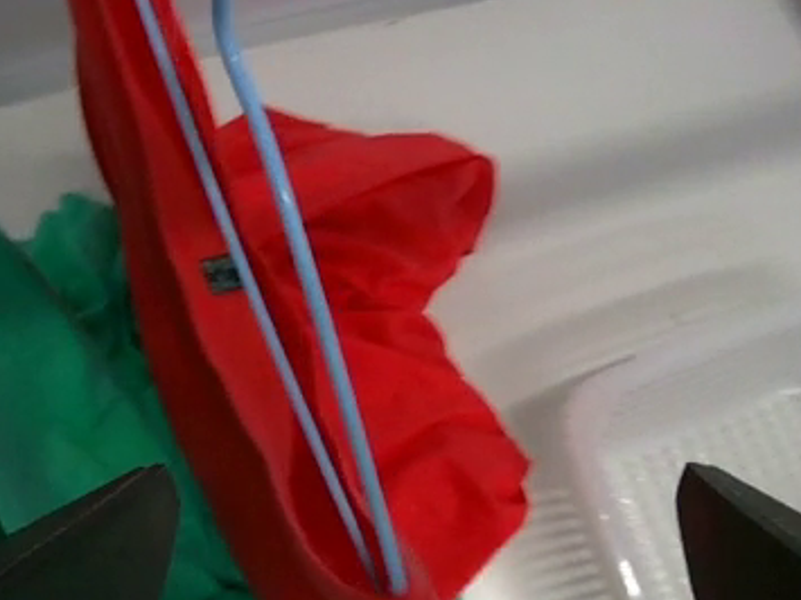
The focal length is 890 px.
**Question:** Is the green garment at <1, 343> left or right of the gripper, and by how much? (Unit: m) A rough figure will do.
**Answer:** left by 0.20 metres

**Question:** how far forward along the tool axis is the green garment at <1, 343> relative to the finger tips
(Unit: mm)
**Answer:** 188 millimetres

